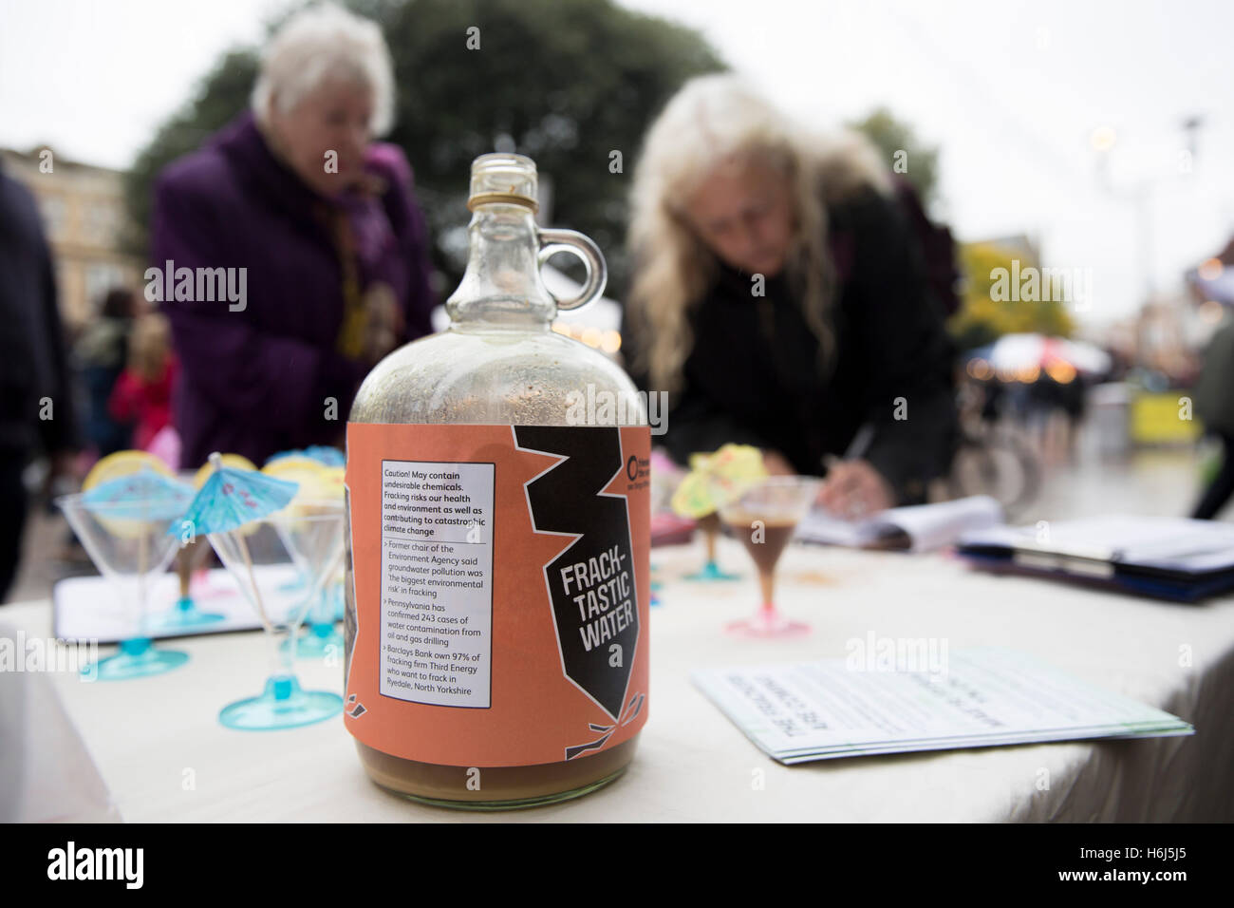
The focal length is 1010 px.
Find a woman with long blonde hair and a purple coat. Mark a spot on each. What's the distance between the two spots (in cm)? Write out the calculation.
Woman with long blonde hair: pixel (785, 300), depth ≈ 122.5 cm
Purple coat: pixel (285, 292), depth ≈ 118.5 cm
Difference across the image ≈ 59.0 cm
Depth difference = 122.5 - 118.5 = 4.0 cm
Straight-line distance = sqrt(difference across the image^2 + depth difference^2) = sqrt(59.0^2 + 4.0^2) = 59.1 cm
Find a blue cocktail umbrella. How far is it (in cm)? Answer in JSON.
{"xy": [234, 500], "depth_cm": 52.9}
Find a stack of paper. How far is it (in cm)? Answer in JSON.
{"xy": [920, 705], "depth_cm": 55.2}
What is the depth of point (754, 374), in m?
1.257
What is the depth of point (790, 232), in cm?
121.5
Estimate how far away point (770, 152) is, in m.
1.156
